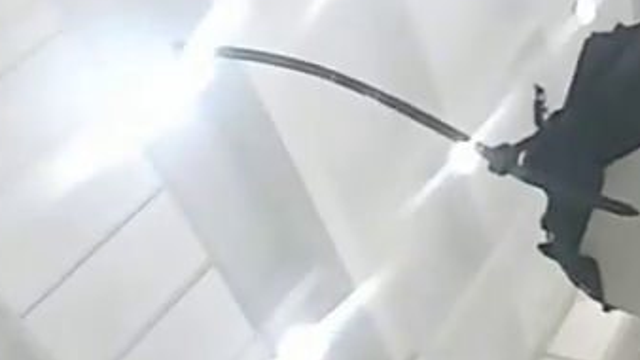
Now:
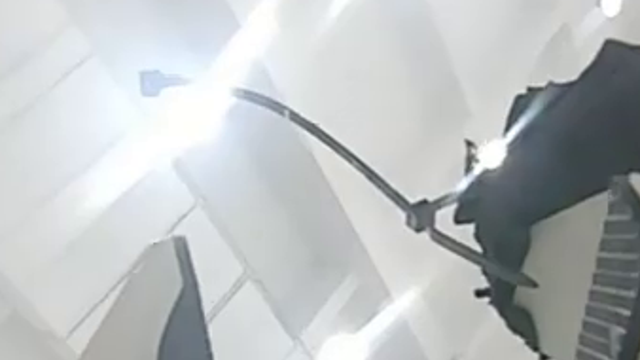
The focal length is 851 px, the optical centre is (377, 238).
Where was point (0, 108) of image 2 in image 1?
out of view
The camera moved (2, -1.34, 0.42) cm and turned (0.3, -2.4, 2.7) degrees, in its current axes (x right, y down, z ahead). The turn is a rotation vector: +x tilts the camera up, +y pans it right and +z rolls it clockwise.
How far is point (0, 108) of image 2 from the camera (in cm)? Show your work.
In image 1: out of view, so can't triangulate
Depth by eye: about 449.6 cm
